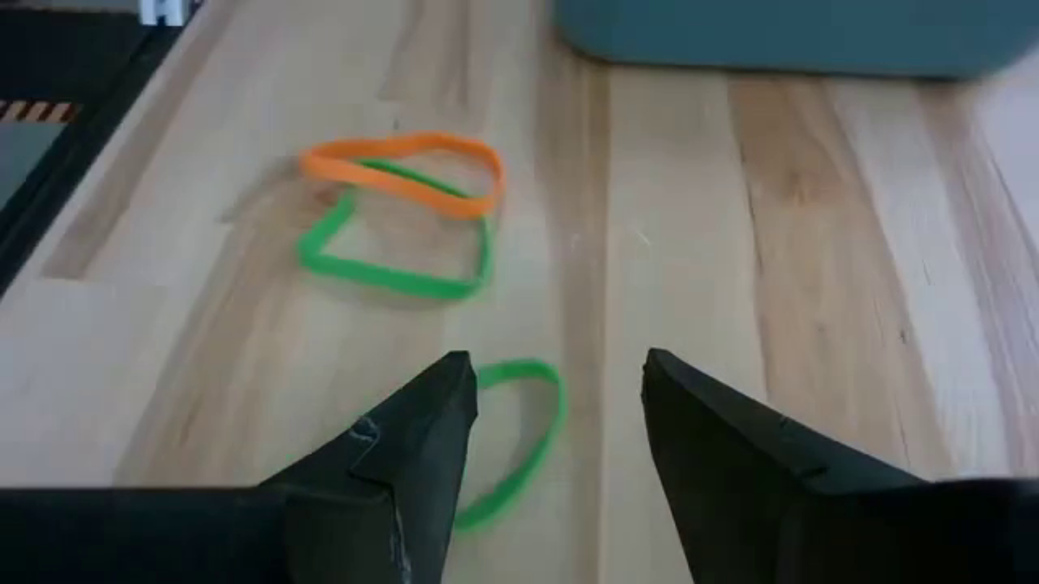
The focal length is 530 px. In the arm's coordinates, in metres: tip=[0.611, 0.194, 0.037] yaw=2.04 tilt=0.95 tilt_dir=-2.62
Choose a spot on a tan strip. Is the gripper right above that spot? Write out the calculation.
Tan strip: at (838, 341)
Going straight down, the gripper lands at: (566, 430)
Gap right in the picture ~ 0.078 m
Gap up in the picture ~ 0.025 m
Picture right, in the arm's axes = (cos(yaw), sin(yaw)) = (cos(2.04), sin(2.04)) = (-0.452, 0.892)
Picture up, in the arm's axes = (-sin(yaw), cos(yaw)) = (-0.892, -0.452)
Move = gap right * picture right + gap up * picture up = 0.078 * (-0.452, 0.892) + 0.025 * (-0.892, -0.452) = (-0.058, 0.058) m
Target = tip + move = (0.611, 0.194) + (-0.058, 0.058) = (0.553, 0.252) m
Length of the move = sqrt((-0.058)**2 + 0.058**2) = 0.082 m
Lined up (within 0.02 m)? 0.082 >= 0.02, so no
